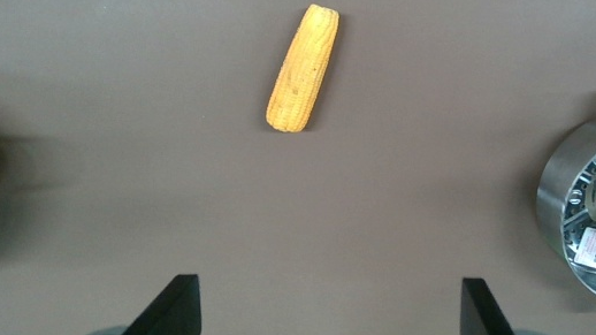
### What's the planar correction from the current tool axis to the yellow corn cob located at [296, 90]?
0.065 m to the left; 0.060 m up

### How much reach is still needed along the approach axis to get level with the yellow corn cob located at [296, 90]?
0.366 m

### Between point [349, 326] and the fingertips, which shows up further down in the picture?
point [349, 326]

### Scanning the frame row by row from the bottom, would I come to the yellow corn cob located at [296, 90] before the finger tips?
no

